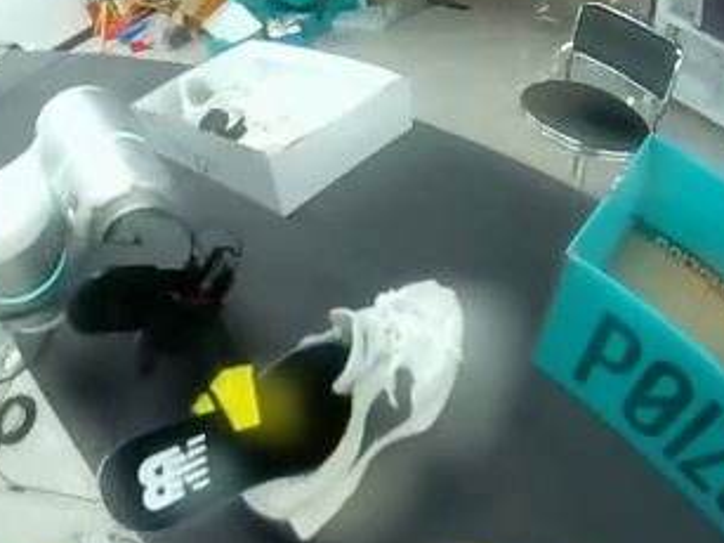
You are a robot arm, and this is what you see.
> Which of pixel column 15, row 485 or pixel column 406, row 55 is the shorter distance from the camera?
pixel column 15, row 485
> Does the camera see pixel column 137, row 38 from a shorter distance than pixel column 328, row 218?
no
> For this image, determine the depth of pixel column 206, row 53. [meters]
about 3.17 metres
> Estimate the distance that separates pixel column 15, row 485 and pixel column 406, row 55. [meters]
about 2.84 metres
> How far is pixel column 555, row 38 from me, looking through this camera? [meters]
about 2.96 metres
